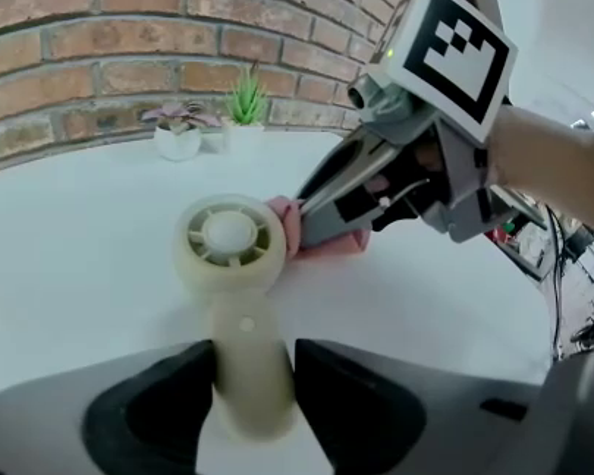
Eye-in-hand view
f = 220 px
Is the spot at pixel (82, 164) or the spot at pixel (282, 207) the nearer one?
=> the spot at pixel (282, 207)
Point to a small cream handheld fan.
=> (229, 236)
